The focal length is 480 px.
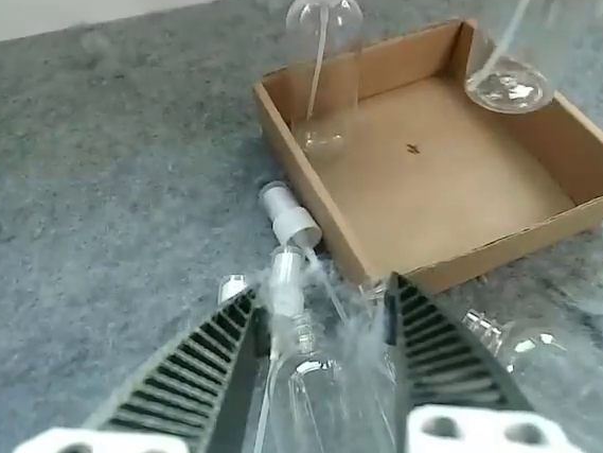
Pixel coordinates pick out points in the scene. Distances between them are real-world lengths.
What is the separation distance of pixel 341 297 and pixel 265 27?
25.4 cm

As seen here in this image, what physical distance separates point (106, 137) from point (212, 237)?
0.369 ft

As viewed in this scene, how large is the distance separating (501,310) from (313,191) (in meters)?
0.112

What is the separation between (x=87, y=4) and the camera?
0.380 meters

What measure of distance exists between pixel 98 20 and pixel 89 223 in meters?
0.207

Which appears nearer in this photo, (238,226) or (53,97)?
(238,226)

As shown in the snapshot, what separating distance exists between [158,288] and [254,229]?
61mm

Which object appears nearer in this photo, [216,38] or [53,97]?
[53,97]

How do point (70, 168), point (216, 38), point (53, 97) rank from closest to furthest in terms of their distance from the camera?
point (70, 168)
point (53, 97)
point (216, 38)

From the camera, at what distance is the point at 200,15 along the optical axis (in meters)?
0.395

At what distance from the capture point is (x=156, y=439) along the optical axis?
0.077 meters

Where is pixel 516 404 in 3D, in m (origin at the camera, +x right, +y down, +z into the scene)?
(0.036, 0.030, 0.082)

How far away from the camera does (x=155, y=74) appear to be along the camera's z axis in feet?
1.155

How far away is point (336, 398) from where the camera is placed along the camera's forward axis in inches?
7.94

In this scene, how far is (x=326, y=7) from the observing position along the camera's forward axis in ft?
0.749

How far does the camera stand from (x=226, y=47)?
1.213 ft

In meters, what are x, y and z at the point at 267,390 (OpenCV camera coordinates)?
(-0.015, 0.070, 0.205)

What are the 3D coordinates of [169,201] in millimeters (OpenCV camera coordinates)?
(-79, -15, 285)

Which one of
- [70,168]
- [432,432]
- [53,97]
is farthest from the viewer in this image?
[53,97]

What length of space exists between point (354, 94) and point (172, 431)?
0.782 feet

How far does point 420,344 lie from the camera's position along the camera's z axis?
10.1cm

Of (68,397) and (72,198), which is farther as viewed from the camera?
(72,198)

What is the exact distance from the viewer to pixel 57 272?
259 millimetres
